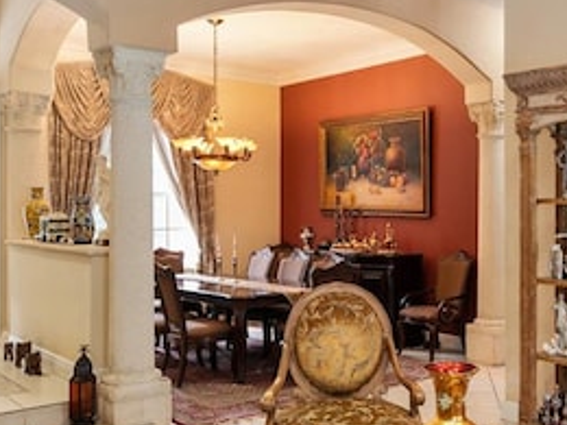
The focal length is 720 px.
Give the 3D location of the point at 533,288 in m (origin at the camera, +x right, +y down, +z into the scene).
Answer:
(1.38, 0.42, 3.81)

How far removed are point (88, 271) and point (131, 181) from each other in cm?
69

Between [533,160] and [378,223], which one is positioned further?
[378,223]

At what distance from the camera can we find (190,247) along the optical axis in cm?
908

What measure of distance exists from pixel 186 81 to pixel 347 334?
19.6 feet

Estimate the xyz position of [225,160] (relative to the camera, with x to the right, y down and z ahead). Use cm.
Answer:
(-53, -51, 726)

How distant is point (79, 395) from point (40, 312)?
1478 millimetres

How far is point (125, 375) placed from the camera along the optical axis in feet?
14.4

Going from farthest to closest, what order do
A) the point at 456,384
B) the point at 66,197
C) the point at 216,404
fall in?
the point at 66,197 → the point at 216,404 → the point at 456,384

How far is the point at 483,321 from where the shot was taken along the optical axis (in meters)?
6.33

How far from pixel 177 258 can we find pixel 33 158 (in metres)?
2.22

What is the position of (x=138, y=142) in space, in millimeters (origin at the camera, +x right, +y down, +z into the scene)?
(-820, -406, 4432)

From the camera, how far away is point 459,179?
7125 millimetres

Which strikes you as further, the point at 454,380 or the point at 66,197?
the point at 66,197

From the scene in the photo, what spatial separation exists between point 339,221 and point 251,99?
2099 millimetres

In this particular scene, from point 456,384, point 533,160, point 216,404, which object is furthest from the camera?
point 216,404

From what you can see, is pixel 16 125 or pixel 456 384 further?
pixel 16 125

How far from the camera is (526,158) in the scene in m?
3.81

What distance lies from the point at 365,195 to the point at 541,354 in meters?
4.57

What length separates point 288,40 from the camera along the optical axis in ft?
25.6

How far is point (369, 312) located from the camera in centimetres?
358

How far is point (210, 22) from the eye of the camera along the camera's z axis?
23.6 ft

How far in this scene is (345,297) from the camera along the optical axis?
3.60 metres
